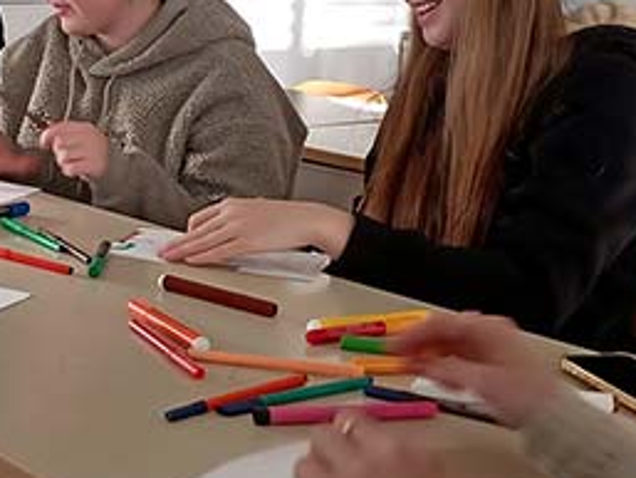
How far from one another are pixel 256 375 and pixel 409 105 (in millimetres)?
833

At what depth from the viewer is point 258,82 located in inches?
79.4

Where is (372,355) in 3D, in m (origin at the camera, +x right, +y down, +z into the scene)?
(0.04, 0.10, 1.18)

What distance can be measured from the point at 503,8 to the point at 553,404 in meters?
0.80

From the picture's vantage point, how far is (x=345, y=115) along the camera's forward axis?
3.27 meters

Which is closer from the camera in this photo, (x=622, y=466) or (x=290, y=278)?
(x=622, y=466)

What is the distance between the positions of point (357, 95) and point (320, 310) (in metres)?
2.65

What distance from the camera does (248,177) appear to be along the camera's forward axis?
1.96 metres

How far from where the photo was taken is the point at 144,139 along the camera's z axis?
202cm

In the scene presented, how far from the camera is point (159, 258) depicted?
1.45 metres

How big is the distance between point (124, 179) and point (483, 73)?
481 millimetres

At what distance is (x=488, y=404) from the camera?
1.07 meters

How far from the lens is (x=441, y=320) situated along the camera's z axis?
1.15 meters

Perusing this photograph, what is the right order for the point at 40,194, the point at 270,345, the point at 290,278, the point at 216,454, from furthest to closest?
1. the point at 40,194
2. the point at 290,278
3. the point at 270,345
4. the point at 216,454

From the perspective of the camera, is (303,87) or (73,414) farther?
(303,87)

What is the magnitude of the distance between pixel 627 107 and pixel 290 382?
2.41 feet

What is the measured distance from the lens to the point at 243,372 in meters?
1.11

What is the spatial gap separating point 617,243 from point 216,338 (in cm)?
61

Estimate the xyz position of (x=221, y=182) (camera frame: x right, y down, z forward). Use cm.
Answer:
(-14, -8, 195)

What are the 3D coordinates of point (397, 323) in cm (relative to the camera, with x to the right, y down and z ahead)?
(7, 7, 125)

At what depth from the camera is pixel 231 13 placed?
6.89 feet

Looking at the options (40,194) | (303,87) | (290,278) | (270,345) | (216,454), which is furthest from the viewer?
(303,87)

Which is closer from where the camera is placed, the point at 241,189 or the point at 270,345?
the point at 270,345
